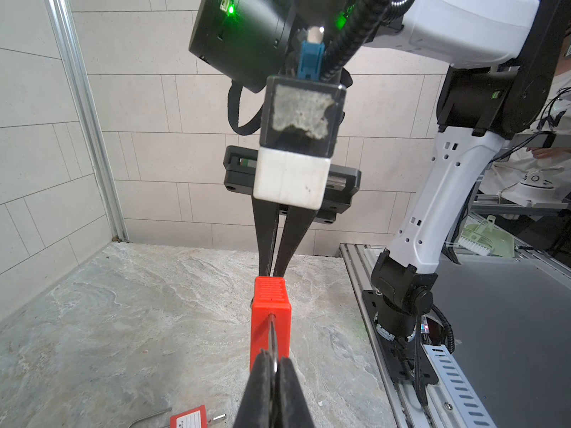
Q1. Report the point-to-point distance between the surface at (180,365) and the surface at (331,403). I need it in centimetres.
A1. ~24.8 centimetres.

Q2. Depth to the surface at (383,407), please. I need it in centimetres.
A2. ~34.9 centimetres.

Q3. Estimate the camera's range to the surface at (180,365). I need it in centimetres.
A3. ~37.8 centimetres.

